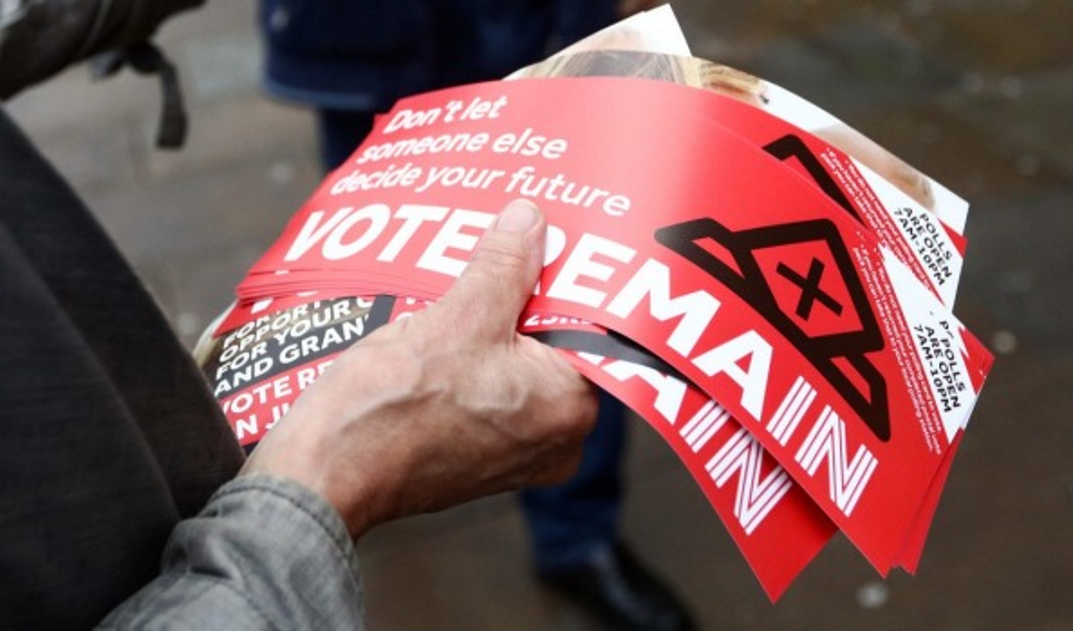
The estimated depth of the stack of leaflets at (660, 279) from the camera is 20.3 inches.
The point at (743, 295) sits 20.5 inches from the camera.
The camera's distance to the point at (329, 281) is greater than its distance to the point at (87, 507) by 4.0 inches.
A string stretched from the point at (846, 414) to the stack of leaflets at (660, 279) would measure 2.6 inches.
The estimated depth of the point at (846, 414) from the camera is 20.6 inches.
